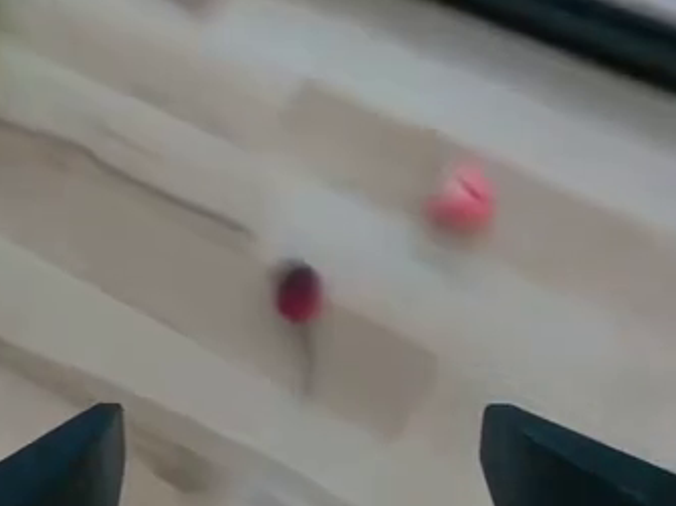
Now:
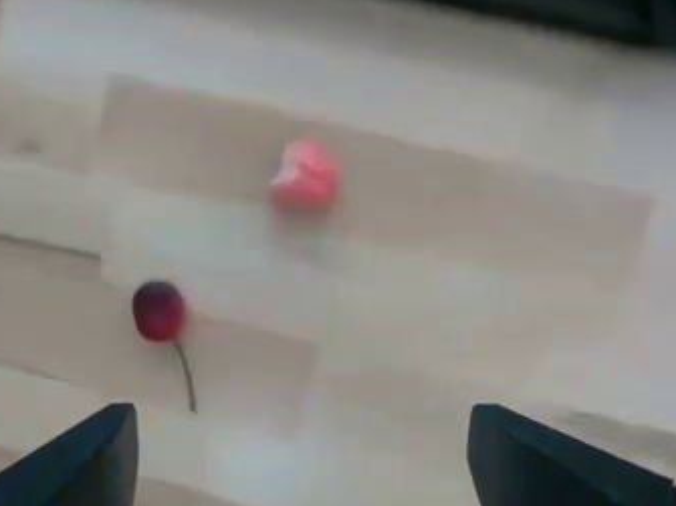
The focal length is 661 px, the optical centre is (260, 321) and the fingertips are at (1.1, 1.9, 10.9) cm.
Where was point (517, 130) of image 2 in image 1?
out of view
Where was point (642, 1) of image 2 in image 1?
out of view
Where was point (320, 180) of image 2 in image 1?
[480, 201]
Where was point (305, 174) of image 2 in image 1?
[468, 193]
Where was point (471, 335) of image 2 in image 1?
[593, 379]
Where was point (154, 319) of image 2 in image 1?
[290, 299]
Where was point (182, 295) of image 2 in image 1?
[322, 282]
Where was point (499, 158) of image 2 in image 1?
[653, 220]
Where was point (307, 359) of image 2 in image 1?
[426, 368]
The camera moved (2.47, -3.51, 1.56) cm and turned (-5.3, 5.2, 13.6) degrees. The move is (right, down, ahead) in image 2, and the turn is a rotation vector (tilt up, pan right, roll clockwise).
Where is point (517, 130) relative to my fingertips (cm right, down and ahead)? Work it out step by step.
In image 1: out of view, so can't triangulate
Depth ≈ 25.6 cm
Right of the camera = (x - centre x) × depth / focal length = (517 - 260) × 25.6 / 661 = 10.0 cm
Down from the camera = (y - centre y) × depth / focal length = (130 - 321) × 25.6 / 661 = -7.4 cm
Offset = (right, down, depth) - fingertips = (10.0, -7.4, 25.6) - (1.1, 1.9, 10.9) = (8.9, -9.3, 14.7) cm
If I closed now, would that point be between the fingertips? no
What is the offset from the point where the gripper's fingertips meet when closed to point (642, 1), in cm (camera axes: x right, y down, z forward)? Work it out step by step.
In image 1: out of view, so can't triangulate
Depth ≈ 23.4 cm
Right of the camera ≈ 13.7 cm
Down from the camera ≈ -11.5 cm
Offset = (right, down, depth) - fingertips = (13.7, -11.5, 23.4) - (1.1, 1.9, 10.9) = (12.6, -13.4, 12.5) cm
If I closed now, would that point be between the fingertips? no
